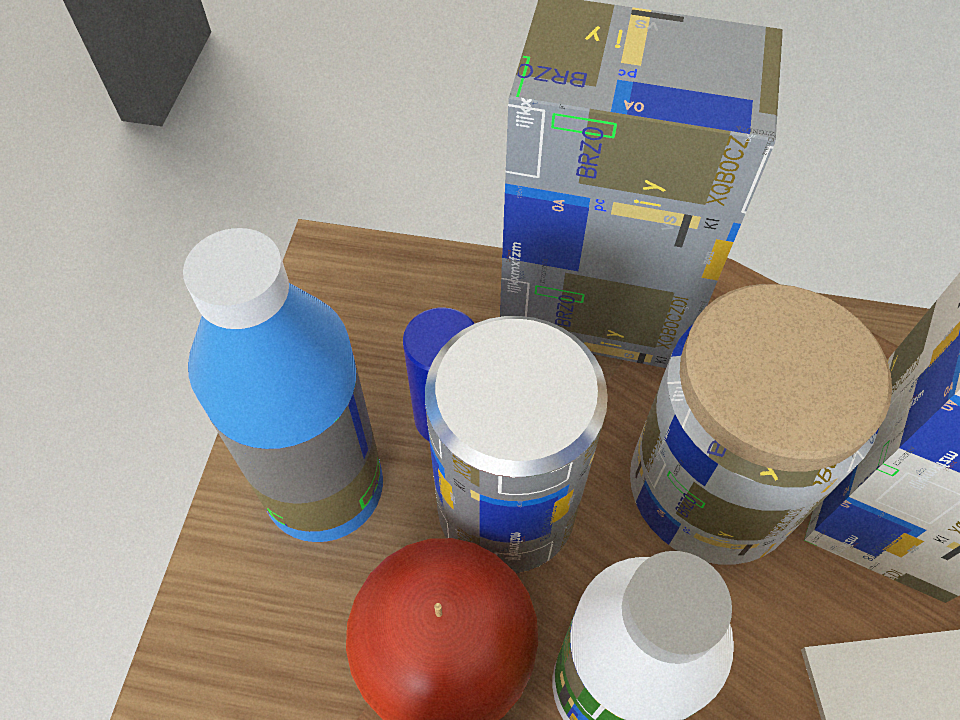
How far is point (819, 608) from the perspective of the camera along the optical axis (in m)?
0.38

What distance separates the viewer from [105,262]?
1.58m

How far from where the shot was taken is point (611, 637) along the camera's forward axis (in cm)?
26.1

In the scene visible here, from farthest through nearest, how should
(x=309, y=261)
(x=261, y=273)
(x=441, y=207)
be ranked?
(x=441, y=207) → (x=309, y=261) → (x=261, y=273)

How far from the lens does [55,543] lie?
4.277 feet

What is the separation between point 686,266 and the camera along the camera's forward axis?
0.37 metres

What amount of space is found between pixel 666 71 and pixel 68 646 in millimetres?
1250

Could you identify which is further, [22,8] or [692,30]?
[22,8]

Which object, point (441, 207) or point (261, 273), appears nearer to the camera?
point (261, 273)

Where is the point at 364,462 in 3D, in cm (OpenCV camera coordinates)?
(-5.0, 4.4, 35.9)

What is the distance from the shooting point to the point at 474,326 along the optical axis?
31.2 cm

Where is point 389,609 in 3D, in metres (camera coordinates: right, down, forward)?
(-0.034, 0.093, 0.311)

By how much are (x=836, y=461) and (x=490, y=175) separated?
1.47 metres

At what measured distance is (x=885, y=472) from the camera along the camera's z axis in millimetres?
320

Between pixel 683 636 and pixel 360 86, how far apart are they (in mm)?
1765

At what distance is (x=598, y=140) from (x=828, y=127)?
65.51 inches

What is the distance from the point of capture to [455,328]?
36.6 centimetres
